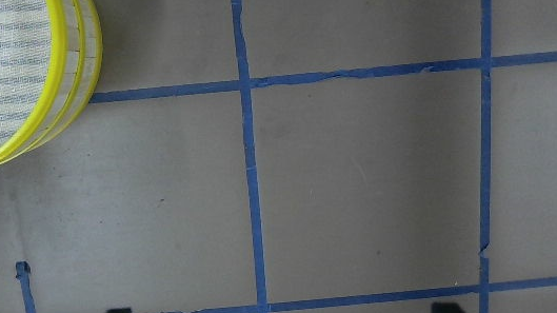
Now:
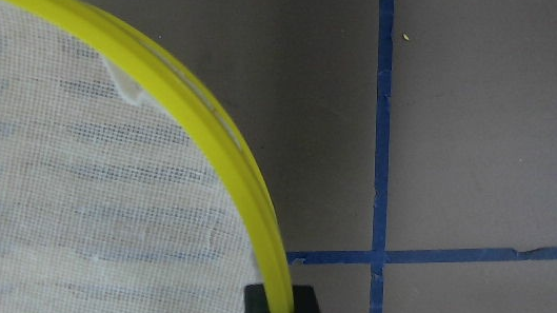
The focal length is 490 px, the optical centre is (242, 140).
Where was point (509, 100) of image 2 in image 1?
out of view
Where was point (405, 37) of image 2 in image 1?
out of view
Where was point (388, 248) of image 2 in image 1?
[493, 55]
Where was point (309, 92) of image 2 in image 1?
out of view
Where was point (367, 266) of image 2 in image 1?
[478, 70]
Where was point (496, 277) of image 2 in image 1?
out of view
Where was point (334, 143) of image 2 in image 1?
out of view
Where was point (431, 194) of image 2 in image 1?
[524, 9]
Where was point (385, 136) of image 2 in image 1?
out of view
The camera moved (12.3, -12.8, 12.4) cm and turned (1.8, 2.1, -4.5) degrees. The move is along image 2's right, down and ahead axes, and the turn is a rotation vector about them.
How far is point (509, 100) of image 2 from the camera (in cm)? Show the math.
In image 1: out of view, so can't triangulate
Depth ≈ 34.7 cm
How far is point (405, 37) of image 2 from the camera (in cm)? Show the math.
In image 1: out of view, so can't triangulate
Depth ≈ 33.8 cm
